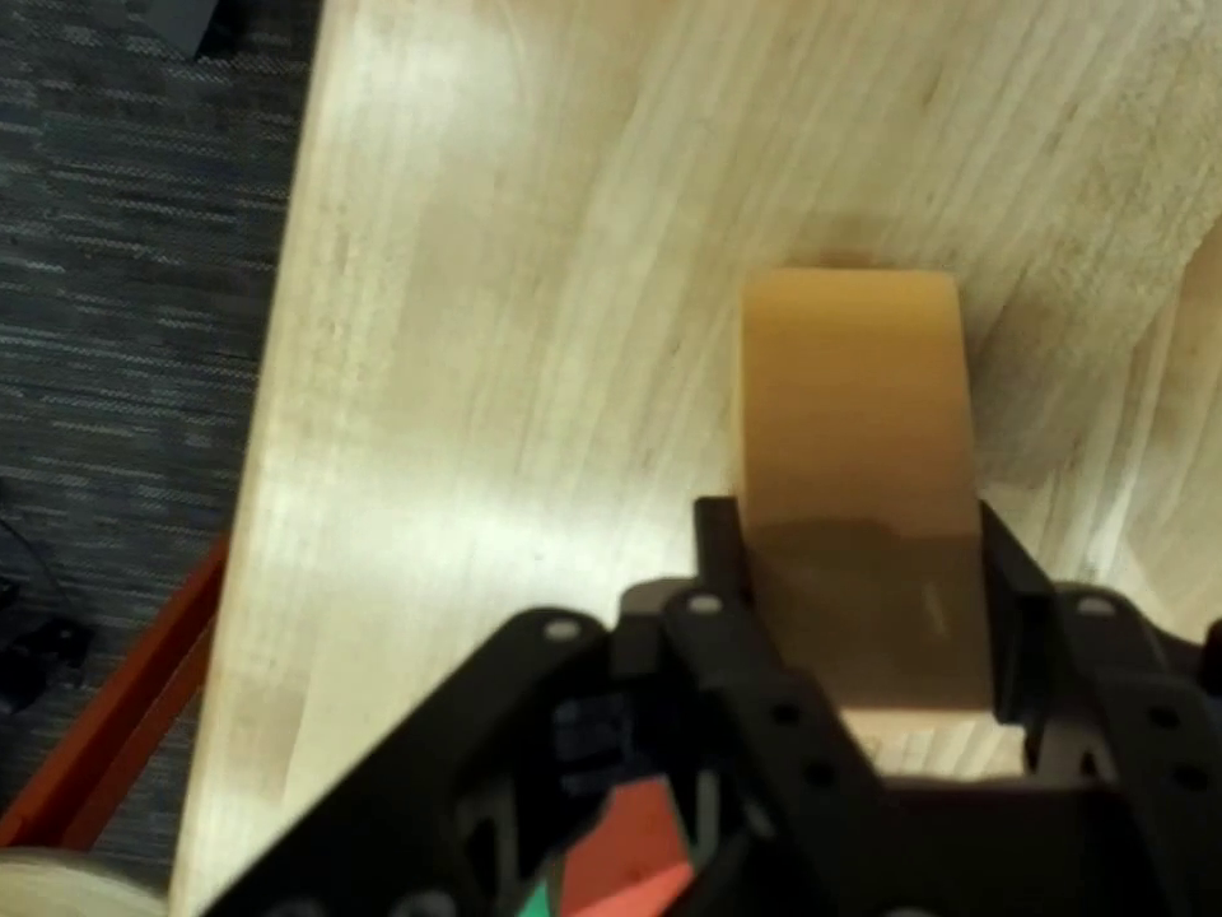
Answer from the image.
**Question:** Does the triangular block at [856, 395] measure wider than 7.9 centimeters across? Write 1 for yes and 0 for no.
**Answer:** 0

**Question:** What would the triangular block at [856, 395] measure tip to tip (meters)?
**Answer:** ~0.076 meters

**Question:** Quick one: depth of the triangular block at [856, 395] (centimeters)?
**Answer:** ~15.3 centimeters

